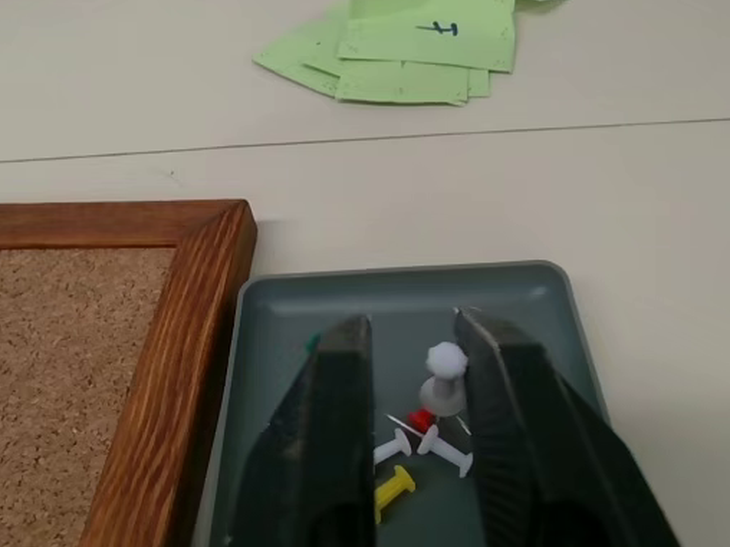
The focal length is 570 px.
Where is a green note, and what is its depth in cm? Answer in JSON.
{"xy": [400, 19], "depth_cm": 27.4}
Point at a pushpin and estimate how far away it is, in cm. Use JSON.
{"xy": [400, 483], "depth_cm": 13.1}
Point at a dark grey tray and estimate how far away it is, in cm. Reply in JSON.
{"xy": [269, 342], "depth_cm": 15.9}
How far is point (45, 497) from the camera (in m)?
0.131
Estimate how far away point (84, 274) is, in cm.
17.2
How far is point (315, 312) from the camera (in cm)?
16.5
